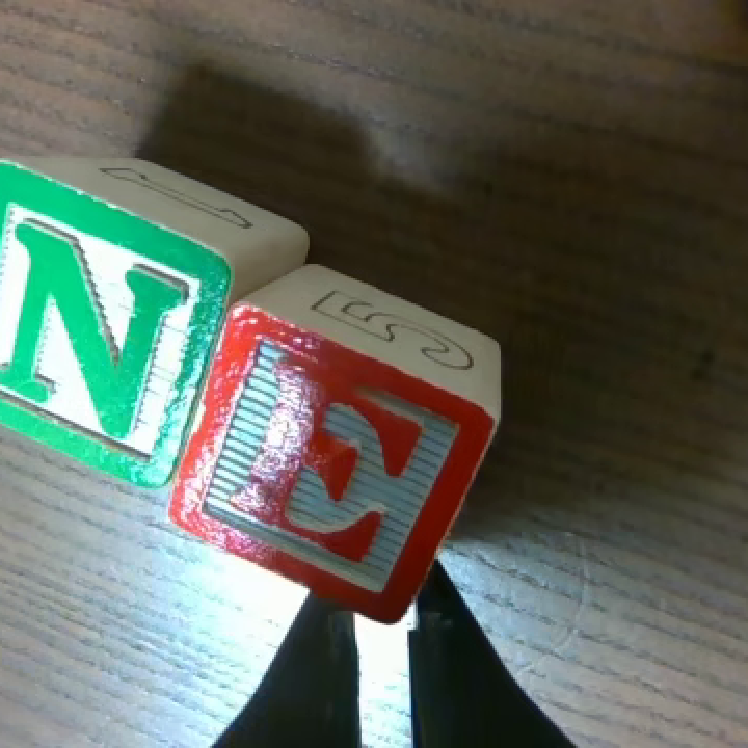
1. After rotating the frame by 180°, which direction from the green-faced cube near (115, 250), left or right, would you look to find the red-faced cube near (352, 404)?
Left.
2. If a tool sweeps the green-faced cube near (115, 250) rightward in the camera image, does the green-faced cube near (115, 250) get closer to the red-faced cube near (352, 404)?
Yes.
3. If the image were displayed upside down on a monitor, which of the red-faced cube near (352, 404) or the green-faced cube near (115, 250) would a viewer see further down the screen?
The green-faced cube.
